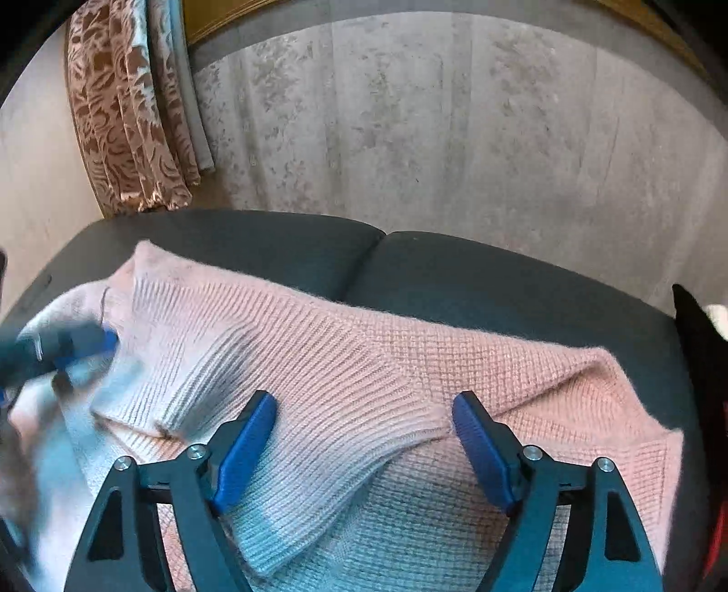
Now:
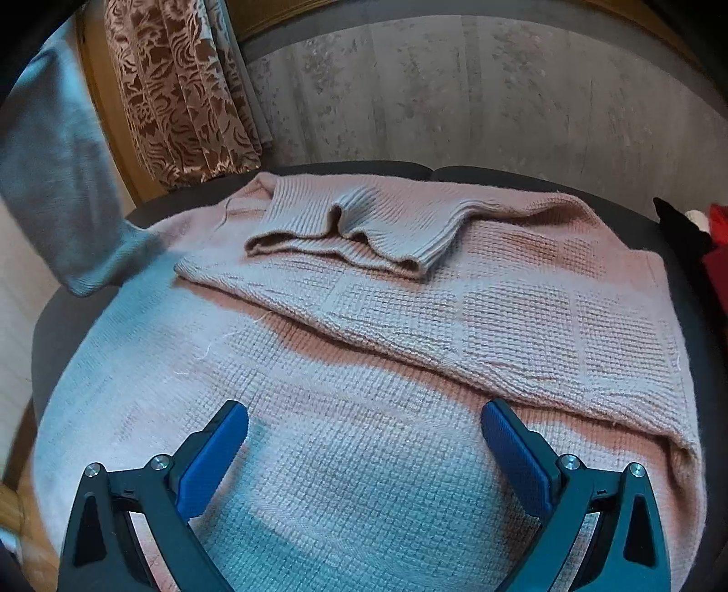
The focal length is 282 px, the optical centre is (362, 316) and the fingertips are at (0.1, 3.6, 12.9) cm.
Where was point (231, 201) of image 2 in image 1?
[107, 291]
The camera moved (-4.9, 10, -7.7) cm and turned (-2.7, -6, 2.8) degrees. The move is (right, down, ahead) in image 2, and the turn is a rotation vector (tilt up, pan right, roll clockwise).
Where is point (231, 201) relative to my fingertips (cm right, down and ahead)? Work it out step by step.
Same point in image 1: (107, 291)
Lens distortion: too large to triangulate
Estimated depth ≈ 25.1 cm
Right of the camera ≈ -13.6 cm
Down from the camera ≈ -12.0 cm
From the fingertips = (right, down, depth) - fingertips = (-13.6, -12.0, 25.1) - (0.1, 3.6, 12.9) = (-13.7, -15.6, 12.2) cm
Between the fingers? no
